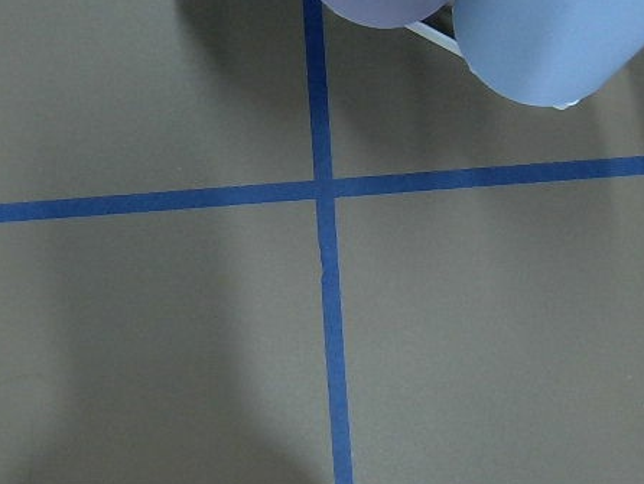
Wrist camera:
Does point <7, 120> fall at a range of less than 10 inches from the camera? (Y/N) N.
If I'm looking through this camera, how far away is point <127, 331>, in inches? 14.3 inches from the camera.
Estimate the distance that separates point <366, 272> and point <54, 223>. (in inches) About 6.7 inches.
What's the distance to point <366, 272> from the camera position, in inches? Roughly 14.2 inches.
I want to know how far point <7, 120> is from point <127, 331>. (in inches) About 5.2 inches.
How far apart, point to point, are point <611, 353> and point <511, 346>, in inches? 2.1 inches or so.
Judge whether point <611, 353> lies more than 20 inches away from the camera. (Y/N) N.
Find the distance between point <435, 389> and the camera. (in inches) That's 14.2 inches.
